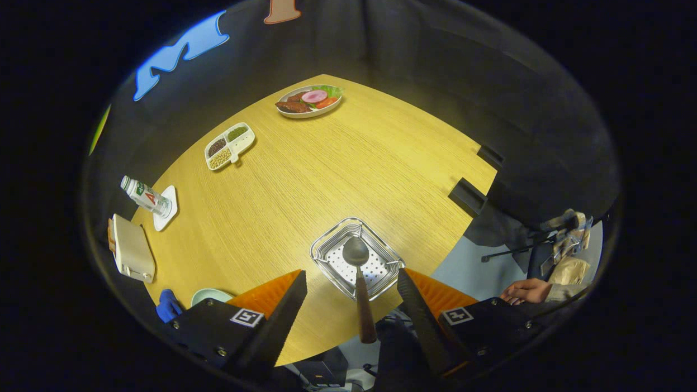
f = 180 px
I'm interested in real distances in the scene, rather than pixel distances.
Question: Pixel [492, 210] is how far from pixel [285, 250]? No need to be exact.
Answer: approximately 137 cm

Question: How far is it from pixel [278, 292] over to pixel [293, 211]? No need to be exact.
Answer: approximately 22 cm

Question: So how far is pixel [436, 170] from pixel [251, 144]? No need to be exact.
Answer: approximately 45 cm

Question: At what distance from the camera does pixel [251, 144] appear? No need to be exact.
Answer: approximately 42 cm

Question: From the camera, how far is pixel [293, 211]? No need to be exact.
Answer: approximately 31 cm

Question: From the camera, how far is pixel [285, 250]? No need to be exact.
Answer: approximately 27 cm

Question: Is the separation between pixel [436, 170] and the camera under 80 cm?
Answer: yes

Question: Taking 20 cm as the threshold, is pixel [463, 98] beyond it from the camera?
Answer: yes

